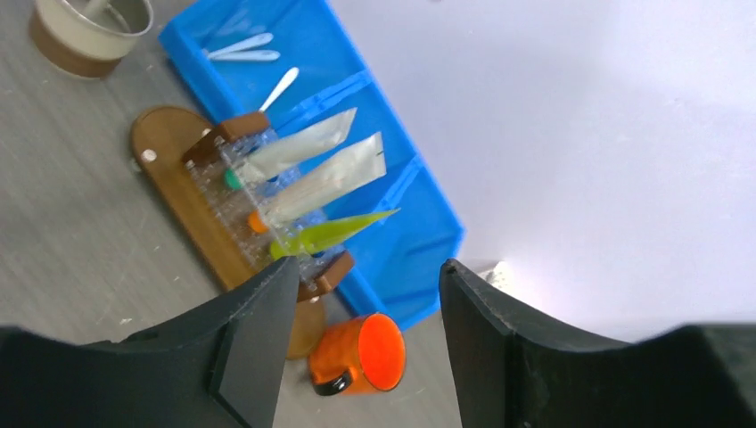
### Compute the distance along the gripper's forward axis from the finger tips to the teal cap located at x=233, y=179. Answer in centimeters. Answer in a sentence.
The fingertips would come level with the teal cap located at x=233, y=179 after a forward move of 19.0 centimeters.

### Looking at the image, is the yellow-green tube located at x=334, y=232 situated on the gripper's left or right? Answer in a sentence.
From the hand's current position, the yellow-green tube located at x=334, y=232 is to the left.

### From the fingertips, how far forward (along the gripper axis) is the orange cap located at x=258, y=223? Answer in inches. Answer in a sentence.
Along where the gripper points, the separation between its tips and the orange cap located at x=258, y=223 is 6.5 inches.

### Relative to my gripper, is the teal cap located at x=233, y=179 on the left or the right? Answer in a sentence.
To reach the teal cap located at x=233, y=179, the hand has to go left.

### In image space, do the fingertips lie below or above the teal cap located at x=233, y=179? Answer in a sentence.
In the photo, the fingertips are below the teal cap located at x=233, y=179.

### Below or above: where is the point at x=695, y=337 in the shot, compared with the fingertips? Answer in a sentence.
The point at x=695, y=337 appears below the fingertips in the shot.

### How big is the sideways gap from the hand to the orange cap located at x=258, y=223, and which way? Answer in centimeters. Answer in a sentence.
Relative to the jaws, the side-to-side position of the orange cap located at x=258, y=223 is 11.3 centimeters to the left.

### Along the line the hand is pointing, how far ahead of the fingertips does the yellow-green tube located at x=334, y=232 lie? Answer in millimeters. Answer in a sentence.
To be level with the yellow-green tube located at x=334, y=232, the gripper must still advance 146 millimeters.

